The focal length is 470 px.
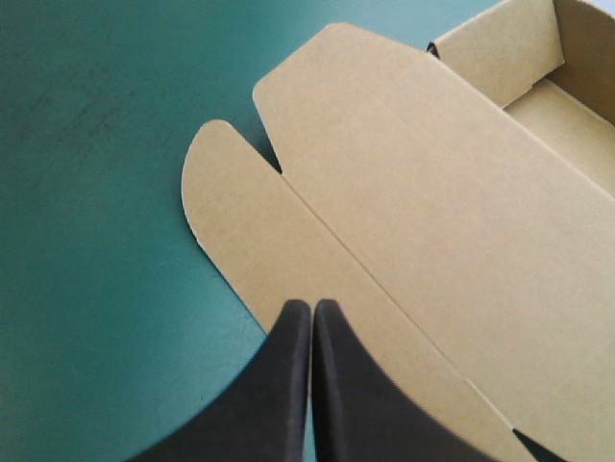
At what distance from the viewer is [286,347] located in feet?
0.305

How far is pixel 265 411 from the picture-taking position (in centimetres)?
7.2

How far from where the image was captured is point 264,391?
0.078 metres

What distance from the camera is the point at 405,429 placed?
67 mm

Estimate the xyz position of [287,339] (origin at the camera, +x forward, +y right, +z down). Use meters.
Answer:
(0.096, -0.004, 0.026)

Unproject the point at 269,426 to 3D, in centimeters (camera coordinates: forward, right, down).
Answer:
(6.7, -0.5, 3.1)

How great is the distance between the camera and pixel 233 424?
0.068 metres

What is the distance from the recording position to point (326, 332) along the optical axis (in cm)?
10.0

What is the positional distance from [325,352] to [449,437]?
32 millimetres

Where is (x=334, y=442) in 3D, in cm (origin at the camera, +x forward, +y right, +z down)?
(6.5, 0.4, 3.2)

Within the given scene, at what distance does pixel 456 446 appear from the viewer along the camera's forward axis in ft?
0.208

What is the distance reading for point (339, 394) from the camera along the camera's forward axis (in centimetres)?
7.8

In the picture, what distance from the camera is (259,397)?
0.076 m
